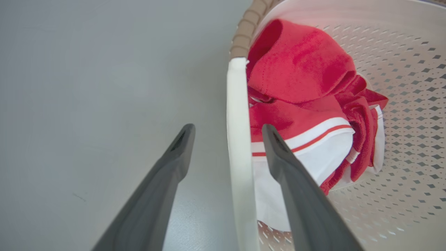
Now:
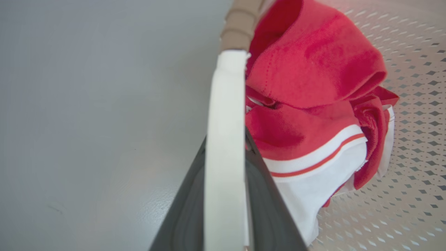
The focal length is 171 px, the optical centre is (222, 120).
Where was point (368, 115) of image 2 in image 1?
[356, 112]
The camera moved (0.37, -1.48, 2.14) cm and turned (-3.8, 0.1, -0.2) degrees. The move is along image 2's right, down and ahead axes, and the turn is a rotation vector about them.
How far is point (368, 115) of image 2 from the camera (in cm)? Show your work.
Match in image 1: (356, 112)
Lens distortion: too large to triangulate
Depth ≈ 16.6 cm
